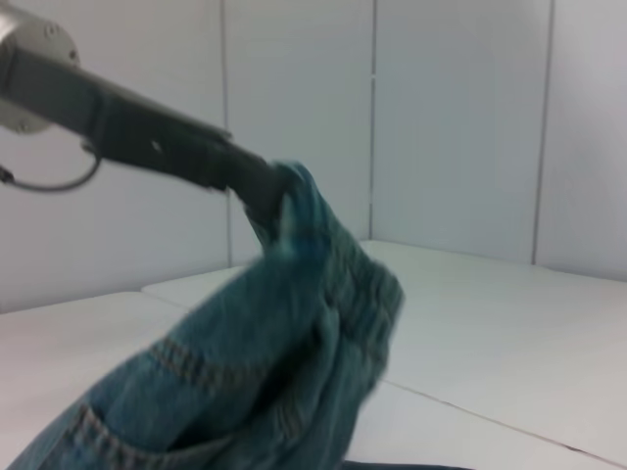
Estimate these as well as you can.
Seen from the camera, the spot at pixel <309, 53> lies at a depth of 42.3 inches.
How much farther the spot at pixel <569, 148> is than the spot at pixel <108, 59> from the camera: 6.3 inches.
The range from the camera to the spot at pixel <122, 176> is 34.9 inches.
The camera is separated from the spot at pixel <359, 441> by 18.6 inches.
The spot at pixel <569, 148> lies at a distance from the spot at pixel <359, 441> of about 28.4 inches.
Subtracting the depth of the spot at pixel <415, 438> from that of the spot at pixel <230, 61> gives 19.3 inches.
